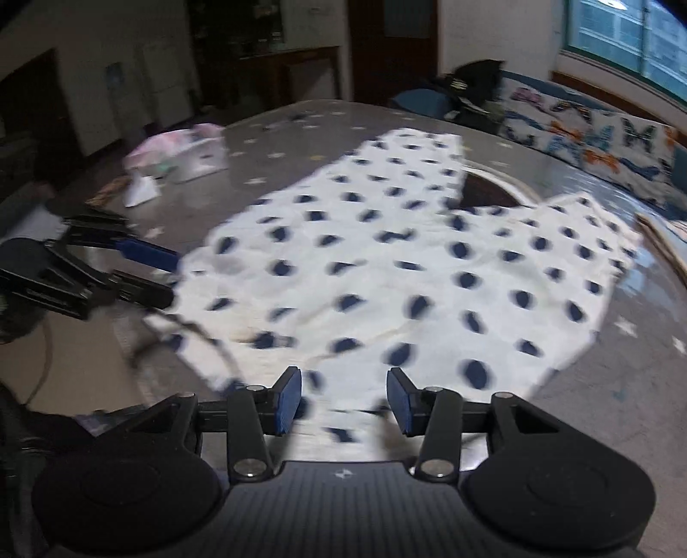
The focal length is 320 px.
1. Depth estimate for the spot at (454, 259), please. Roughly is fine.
Approx. 280 millimeters.
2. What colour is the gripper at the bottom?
Black
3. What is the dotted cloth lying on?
The dotted cloth is lying on a grey table.
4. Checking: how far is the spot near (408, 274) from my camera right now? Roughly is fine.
Approx. 265 millimeters.
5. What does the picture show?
A white cloth with dark dots is spread on a grey table in a room, with a black gripper in front and another robot arm at the left.
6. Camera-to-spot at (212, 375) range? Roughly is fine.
Approx. 209 millimeters.
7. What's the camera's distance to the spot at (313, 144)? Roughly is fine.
Approx. 504 millimeters.
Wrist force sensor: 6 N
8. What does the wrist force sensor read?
6 N
